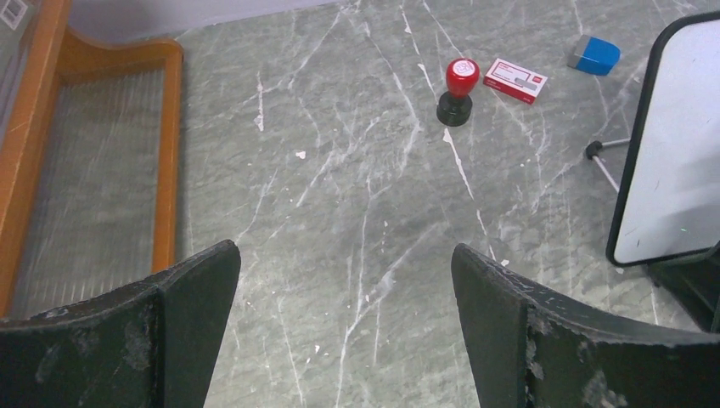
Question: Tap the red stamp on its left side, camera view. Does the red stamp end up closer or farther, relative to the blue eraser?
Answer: closer

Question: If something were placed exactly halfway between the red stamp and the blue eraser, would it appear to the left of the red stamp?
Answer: no

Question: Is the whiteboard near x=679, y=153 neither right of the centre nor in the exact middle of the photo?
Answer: no

